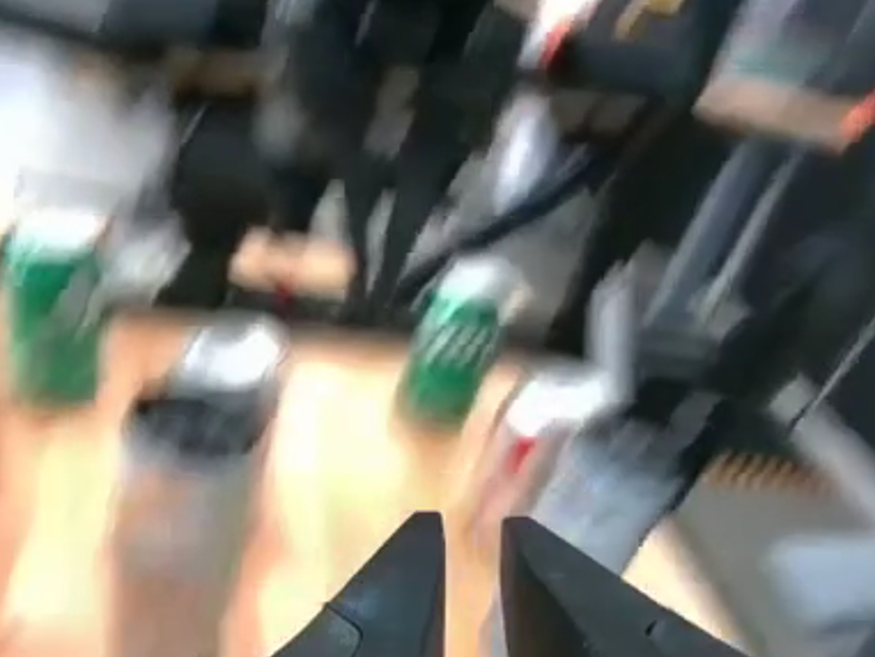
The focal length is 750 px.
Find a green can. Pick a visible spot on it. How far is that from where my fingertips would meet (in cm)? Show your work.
Where the fingertips would meet: pixel (475, 546), depth ~ 11.0 cm
Green can: pixel (49, 249), depth ~ 44.6 cm
Ahead = object depth - fingertip depth = 44.6 - 11.0 = 33.6 cm
Right of the fingertips ~ -22.5 cm
Down from the fingertips ~ -11.9 cm
Total distance = sqrt(ahead**2 + right**2 + down**2) = sqrt(33.6**2 + (-22.5)**2 + (-11.9)**2) = 42.2 cm
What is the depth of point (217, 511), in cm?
29.8
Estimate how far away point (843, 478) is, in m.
2.562
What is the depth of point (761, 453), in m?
2.556
